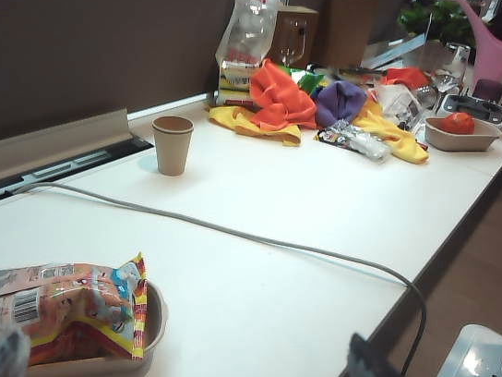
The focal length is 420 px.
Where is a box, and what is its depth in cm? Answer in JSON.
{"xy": [288, 12], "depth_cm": 111.5}
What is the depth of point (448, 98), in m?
1.231
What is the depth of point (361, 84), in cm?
124.5
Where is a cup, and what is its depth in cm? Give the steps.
Location: (172, 130)
Opposite edges: (173, 116), (173, 176)
Apparent span = 176 - 116 = 60 px
Physical span: about 11.4 cm
Distance from the camera = focal length * physical span / apparent span = 420 * 11.4 / 60 = 79.8 cm
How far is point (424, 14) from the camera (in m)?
1.482
